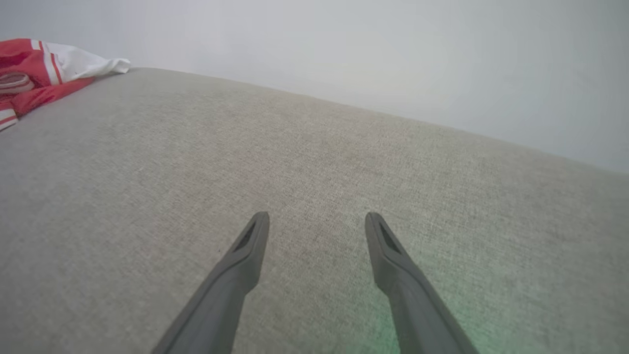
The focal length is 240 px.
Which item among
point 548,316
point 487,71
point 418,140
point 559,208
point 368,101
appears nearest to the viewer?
point 548,316

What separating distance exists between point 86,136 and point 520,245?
0.383 m

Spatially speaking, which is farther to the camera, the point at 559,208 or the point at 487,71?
the point at 487,71

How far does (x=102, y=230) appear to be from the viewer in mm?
155

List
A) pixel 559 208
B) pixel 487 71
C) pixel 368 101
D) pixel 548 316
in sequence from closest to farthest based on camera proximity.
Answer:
pixel 548 316 → pixel 559 208 → pixel 487 71 → pixel 368 101

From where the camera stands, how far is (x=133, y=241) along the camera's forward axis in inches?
5.76

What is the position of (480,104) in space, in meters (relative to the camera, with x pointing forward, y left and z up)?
(0.321, -0.220, 0.093)

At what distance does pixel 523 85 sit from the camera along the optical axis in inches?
11.31

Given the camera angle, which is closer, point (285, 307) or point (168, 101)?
point (285, 307)

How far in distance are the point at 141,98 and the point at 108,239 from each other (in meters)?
0.246

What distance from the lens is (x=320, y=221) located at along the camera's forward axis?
0.151 meters

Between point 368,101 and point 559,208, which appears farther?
point 368,101

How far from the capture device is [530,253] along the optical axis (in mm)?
130

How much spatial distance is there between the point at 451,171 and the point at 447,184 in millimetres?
19

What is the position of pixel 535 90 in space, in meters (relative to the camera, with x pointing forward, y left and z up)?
(0.284, -0.263, 0.101)

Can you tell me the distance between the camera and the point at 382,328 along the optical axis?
0.106 m

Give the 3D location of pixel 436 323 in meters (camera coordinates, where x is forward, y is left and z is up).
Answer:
(0.061, -0.031, -0.037)

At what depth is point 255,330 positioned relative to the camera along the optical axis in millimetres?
108

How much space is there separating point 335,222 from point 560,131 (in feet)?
1.097

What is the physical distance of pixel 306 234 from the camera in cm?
14.4

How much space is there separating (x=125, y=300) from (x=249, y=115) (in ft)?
0.649

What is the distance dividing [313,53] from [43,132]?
36.4 centimetres

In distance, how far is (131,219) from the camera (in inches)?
6.30
